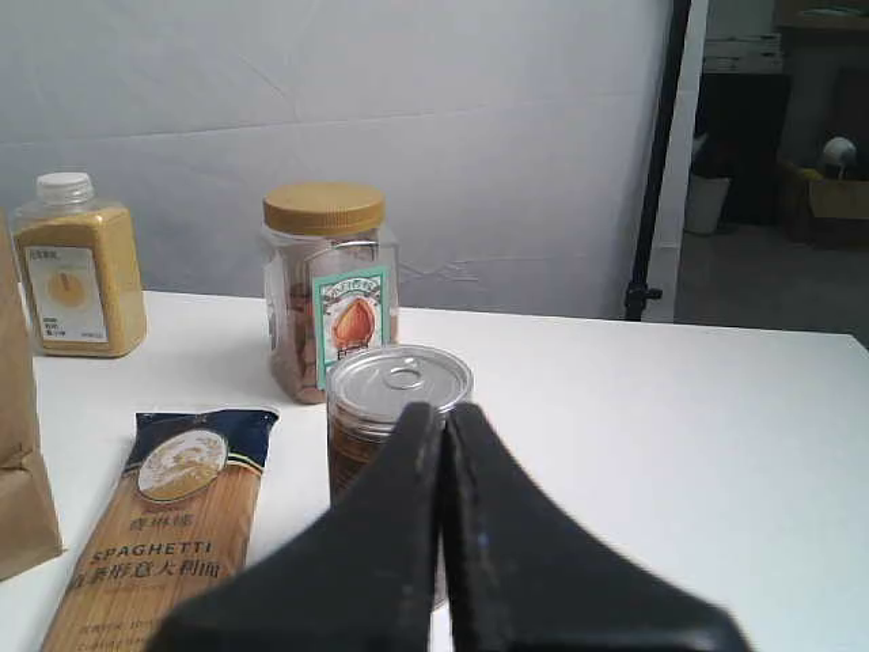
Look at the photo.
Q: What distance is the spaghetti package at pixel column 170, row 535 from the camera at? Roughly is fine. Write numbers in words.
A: Thirty-six centimetres.
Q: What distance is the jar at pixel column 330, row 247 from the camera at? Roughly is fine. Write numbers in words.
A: Fifty centimetres.
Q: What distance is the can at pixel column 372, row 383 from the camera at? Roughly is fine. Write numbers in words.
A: Thirty-four centimetres.
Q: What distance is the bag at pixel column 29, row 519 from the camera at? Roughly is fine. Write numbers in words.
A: Thirty-six centimetres.
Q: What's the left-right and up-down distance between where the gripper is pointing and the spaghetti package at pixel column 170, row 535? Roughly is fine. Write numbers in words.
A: Fourteen centimetres to the left, seventeen centimetres down.
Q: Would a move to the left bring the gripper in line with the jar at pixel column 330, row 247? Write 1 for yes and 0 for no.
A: 1
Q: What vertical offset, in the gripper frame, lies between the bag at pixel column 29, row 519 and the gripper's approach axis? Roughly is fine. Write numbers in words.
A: Seventeen centimetres down.
